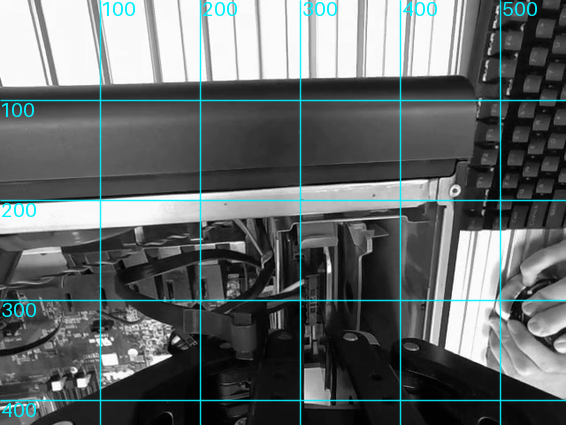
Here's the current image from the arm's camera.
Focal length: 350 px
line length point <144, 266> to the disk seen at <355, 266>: 0.12 m
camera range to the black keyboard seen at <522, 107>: 0.27 m
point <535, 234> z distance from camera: 0.35 m
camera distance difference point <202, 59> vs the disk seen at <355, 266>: 0.08 m
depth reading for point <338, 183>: 0.13 m
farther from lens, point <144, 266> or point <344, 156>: point <144, 266>
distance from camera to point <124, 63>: 0.26 m
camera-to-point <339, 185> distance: 0.13 m
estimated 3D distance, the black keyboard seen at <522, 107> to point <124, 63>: 0.31 m
